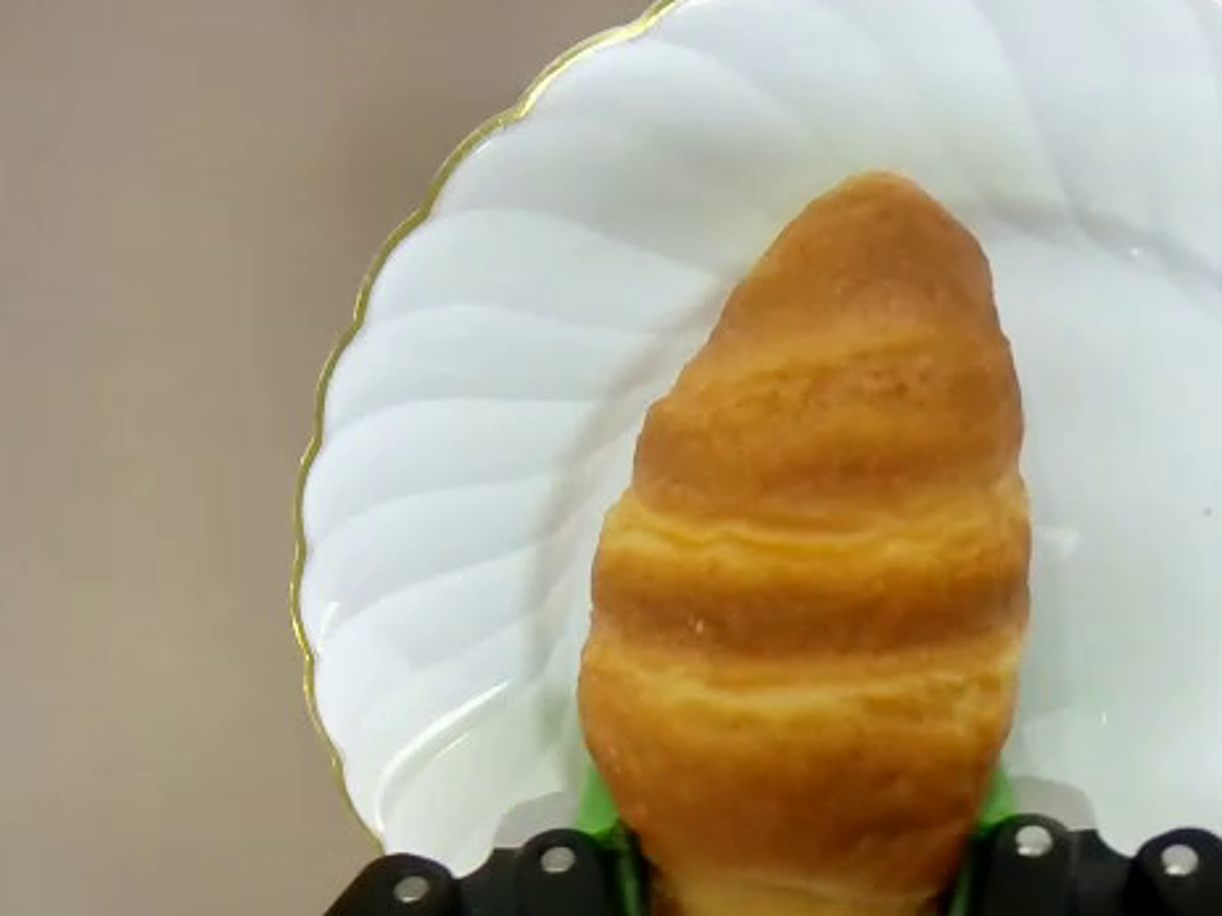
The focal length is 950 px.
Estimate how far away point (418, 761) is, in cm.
15.4
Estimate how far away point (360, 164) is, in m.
0.140
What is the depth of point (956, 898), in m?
0.115
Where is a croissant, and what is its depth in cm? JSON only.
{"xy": [795, 692], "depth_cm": 10.6}
